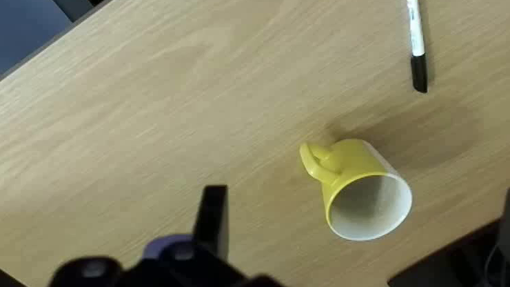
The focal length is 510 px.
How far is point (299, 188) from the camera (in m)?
0.675
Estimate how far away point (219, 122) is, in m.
0.605
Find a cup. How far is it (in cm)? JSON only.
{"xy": [367, 194], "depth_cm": 63.0}
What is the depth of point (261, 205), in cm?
68.0
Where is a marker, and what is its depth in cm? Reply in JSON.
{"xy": [416, 61], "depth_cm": 58.9}
